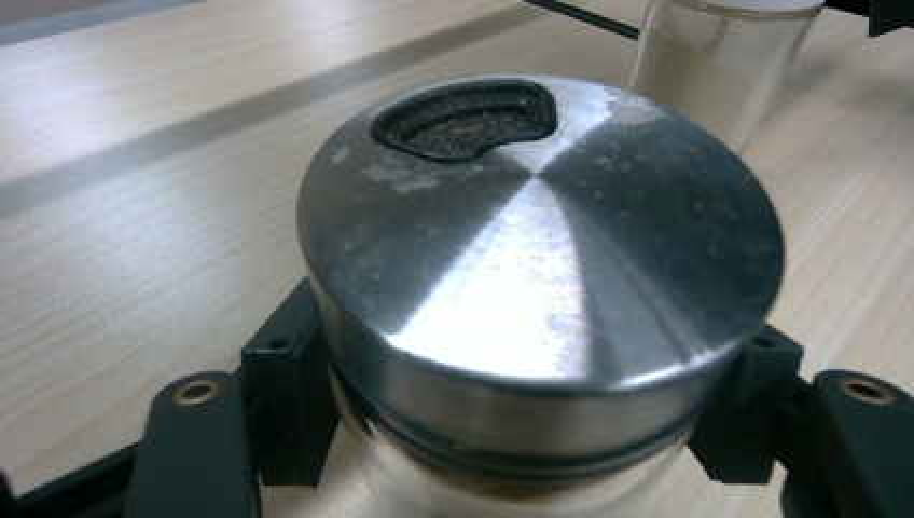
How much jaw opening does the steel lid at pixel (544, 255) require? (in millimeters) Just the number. 58
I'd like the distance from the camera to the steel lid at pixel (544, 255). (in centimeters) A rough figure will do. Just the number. 6
